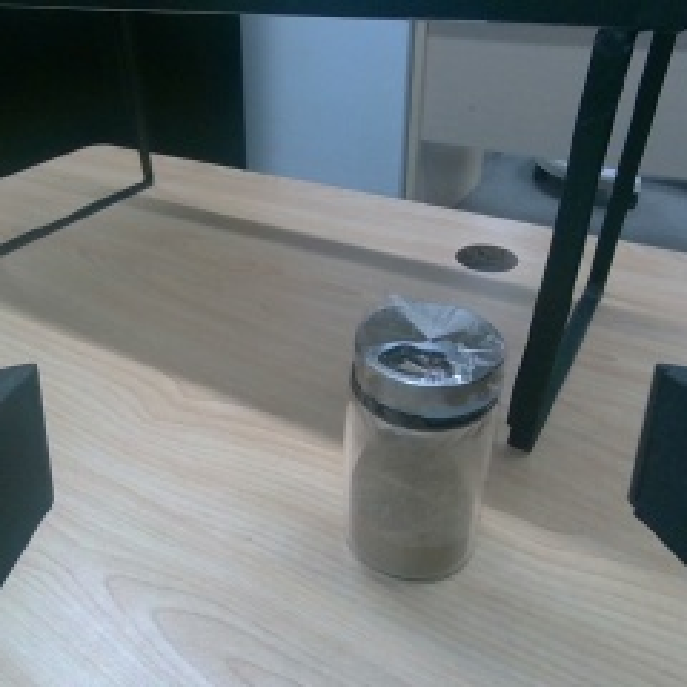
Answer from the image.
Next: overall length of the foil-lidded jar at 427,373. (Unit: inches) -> ~5.0 in
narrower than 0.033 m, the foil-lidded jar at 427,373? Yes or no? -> no
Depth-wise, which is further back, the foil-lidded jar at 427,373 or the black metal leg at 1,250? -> the black metal leg
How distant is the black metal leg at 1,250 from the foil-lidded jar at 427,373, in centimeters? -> ~51.9 cm
